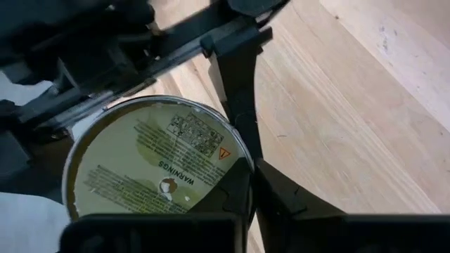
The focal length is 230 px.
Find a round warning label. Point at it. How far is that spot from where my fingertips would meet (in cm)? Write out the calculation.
Where the fingertips would meet: at (248, 167), depth: about 10.9 cm
Round warning label: at (159, 157), depth: about 10.8 cm
Forward = object depth - fingertip depth = 10.8 - 10.9 = -0.1 cm
Right of the fingertips: about -4.2 cm
Down from the fingertips: about -0.5 cm
Total distance = sqrt(forward^2 + right^2 + down^2) = sqrt((-0.1)^2 + (-4.2)^2 + (-0.5)^2) = 4.2 cm
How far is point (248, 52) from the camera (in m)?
0.103
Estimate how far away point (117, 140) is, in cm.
10.5
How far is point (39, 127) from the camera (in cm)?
10.7
